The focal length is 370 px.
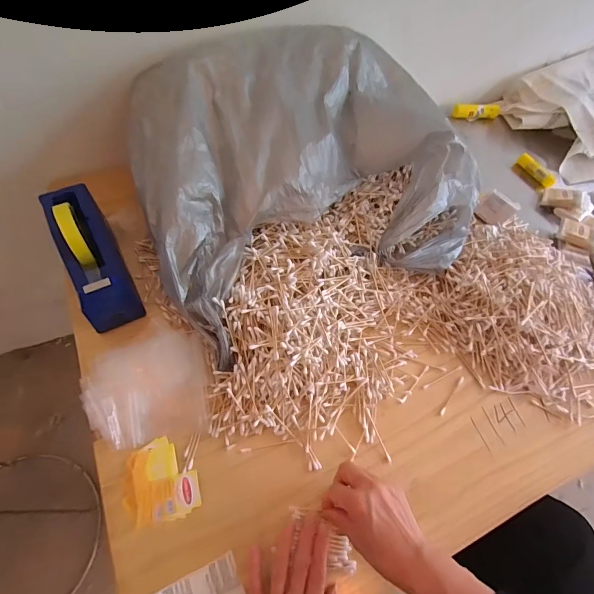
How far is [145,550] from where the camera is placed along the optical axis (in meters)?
0.405

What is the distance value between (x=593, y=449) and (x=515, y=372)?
128 mm

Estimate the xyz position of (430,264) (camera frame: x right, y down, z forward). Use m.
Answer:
(0.210, -0.050, 0.577)

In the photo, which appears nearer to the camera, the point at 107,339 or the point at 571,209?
the point at 107,339

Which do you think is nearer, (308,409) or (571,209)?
(308,409)

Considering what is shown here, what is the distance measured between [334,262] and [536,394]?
338mm

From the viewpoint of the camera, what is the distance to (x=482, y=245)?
24.77 inches

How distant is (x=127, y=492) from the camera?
425 mm

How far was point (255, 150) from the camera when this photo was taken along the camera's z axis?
0.519 m

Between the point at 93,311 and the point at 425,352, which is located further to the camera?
the point at 425,352

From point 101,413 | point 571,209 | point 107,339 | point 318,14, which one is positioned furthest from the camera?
point 318,14

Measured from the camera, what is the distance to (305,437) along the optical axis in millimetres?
469

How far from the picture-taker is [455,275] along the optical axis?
1.913 ft

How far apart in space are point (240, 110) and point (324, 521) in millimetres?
543

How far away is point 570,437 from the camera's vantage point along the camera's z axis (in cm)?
48.8

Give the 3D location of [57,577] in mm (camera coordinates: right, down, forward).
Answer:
(-546, 640, 839)

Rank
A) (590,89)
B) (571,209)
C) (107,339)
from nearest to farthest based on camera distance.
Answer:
(107,339) < (571,209) < (590,89)

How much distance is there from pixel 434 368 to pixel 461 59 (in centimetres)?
132.5

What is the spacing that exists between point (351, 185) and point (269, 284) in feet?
0.706

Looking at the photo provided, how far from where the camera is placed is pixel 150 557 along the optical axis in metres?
0.404

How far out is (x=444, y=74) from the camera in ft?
4.603

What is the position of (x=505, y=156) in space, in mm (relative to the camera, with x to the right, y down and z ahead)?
(509, -342, 896)

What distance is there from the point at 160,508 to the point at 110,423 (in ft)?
0.385
